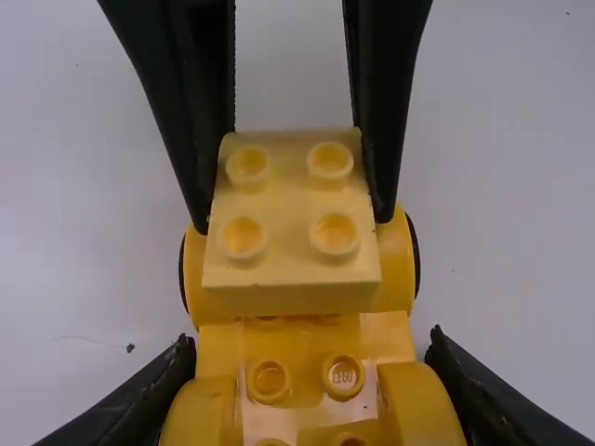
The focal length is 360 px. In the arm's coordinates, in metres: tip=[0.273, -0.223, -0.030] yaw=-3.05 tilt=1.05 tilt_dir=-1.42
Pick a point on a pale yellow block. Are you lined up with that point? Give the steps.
Pale yellow block: at (292, 203)
Spot straight below the gripper: (307, 358)
Offset right in the picture ≈ 0.001 m
Offset up in the picture ≈ 0.021 m
Picture right, in the arm's axes = (cos(yaw), sin(yaw)) = (cos(-3.05), sin(-3.05)) = (-0.996, -0.091)
Picture up, in the arm's axes = (-sin(yaw), cos(yaw)) = (0.091, -0.996)
Move = offset right · picture right + offset up · picture up = 0.001 · (-0.996, -0.091) + 0.021 · (0.091, -0.996) = (0.001, -0.021) m
Goal = tip + move = (0.273, -0.223) + (0.001, -0.021) = (0.274, -0.244) m
Distance to move = √(0.001² + (-0.021)²) = 0.021 m
Lined up (within 0.02 m)? 0.021 ≥ 0.02, so no
